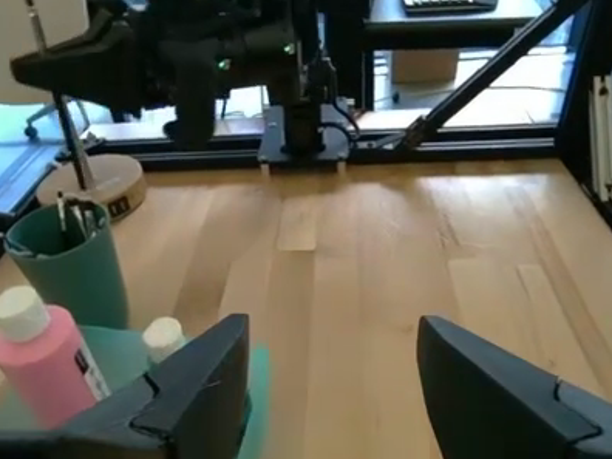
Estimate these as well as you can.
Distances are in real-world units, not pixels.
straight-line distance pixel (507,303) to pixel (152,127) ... 0.612 m
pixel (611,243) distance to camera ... 0.551 m
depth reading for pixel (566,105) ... 0.664 m
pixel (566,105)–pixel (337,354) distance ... 0.466 m
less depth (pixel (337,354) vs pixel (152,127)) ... pixel (337,354)
